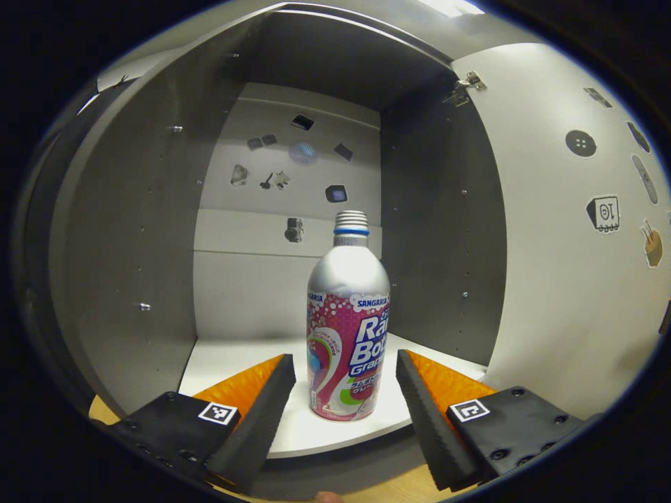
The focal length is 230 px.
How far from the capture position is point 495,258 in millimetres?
223

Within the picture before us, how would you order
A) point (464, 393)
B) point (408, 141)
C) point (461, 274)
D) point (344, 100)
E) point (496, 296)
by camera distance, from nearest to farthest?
point (464, 393) < point (496, 296) < point (461, 274) < point (408, 141) < point (344, 100)

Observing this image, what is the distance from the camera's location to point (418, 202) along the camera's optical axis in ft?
1.18

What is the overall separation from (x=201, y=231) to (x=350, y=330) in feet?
0.98

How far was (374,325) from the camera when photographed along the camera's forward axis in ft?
0.47

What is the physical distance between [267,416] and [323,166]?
17.50 inches

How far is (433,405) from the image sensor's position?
71 millimetres

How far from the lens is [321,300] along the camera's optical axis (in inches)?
5.84

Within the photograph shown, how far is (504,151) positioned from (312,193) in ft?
1.08

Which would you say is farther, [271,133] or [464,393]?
[271,133]

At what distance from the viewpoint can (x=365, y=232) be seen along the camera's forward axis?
0.17m

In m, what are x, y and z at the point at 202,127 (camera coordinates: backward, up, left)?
(-0.217, 0.190, 0.181)

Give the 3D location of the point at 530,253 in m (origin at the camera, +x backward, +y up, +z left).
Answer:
(-0.172, -0.001, -0.207)

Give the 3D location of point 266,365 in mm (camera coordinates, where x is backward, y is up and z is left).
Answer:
(-120, -82, 44)

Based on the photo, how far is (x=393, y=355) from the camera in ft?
0.96

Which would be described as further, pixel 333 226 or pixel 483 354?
pixel 333 226

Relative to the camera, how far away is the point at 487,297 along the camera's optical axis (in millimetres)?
226

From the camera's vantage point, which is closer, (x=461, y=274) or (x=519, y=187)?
(x=519, y=187)

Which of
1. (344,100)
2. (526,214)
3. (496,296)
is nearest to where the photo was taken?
(526,214)

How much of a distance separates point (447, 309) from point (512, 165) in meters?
0.24

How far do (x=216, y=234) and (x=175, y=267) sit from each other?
0.11 metres

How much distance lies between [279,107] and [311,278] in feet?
1.49

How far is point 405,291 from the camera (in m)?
0.37
